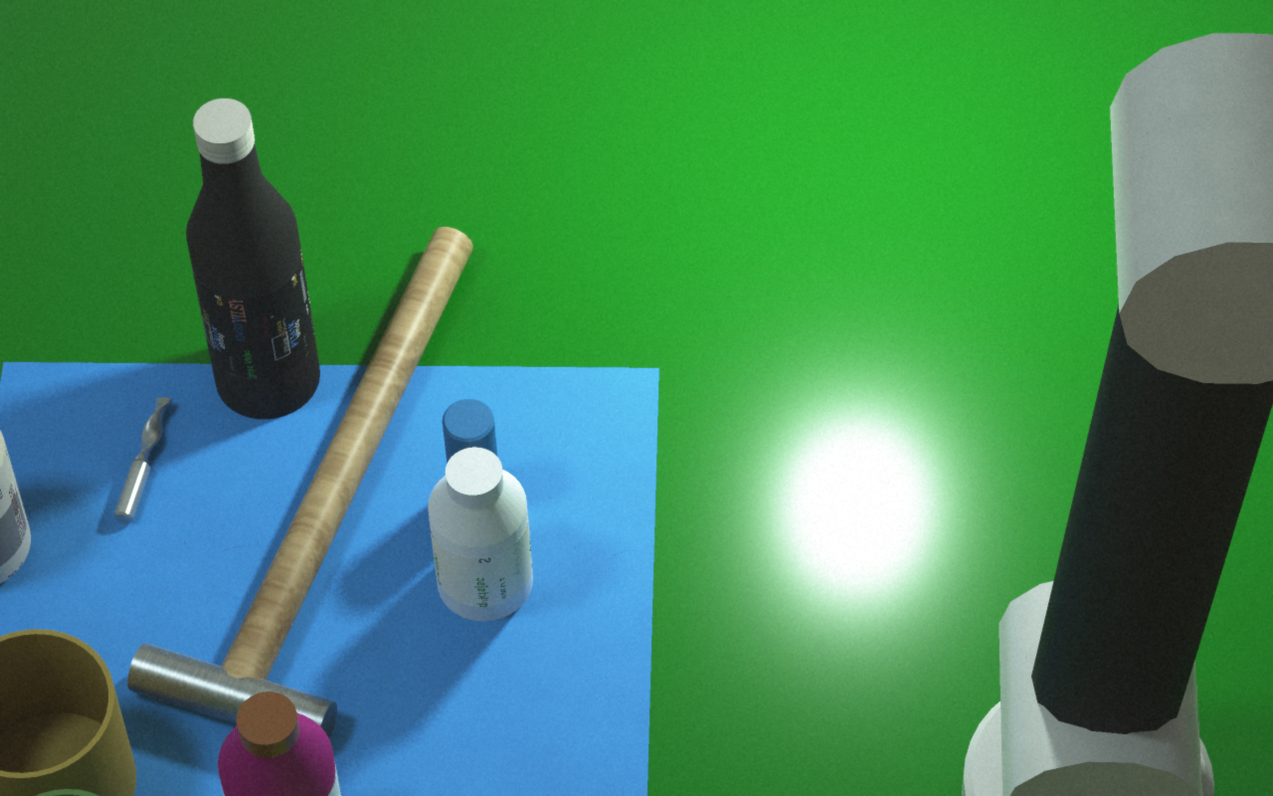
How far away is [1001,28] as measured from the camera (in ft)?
7.380

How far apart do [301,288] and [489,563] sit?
19.1 centimetres

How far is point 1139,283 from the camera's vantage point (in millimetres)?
1475

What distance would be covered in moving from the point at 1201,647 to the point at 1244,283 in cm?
56.1

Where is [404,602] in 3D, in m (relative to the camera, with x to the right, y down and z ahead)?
(-0.127, 0.112, 2.026)

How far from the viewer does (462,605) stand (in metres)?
2.009

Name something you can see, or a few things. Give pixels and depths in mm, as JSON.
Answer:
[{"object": "bottle", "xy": [480, 537], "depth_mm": 1954}, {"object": "hammer", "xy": [313, 515], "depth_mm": 2029}]

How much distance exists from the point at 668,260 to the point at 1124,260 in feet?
2.241

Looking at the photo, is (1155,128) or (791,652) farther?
(791,652)

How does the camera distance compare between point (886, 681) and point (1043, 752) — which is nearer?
point (1043, 752)

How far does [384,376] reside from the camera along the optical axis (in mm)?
2081

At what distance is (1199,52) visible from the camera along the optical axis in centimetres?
150.9

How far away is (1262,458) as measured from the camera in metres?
2.068

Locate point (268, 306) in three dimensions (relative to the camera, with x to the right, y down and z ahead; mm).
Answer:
(-200, -49, 2012)

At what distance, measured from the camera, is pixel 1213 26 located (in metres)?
2.247

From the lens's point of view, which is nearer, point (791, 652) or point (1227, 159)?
point (1227, 159)

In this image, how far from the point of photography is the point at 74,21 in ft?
7.440

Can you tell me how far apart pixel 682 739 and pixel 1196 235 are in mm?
603
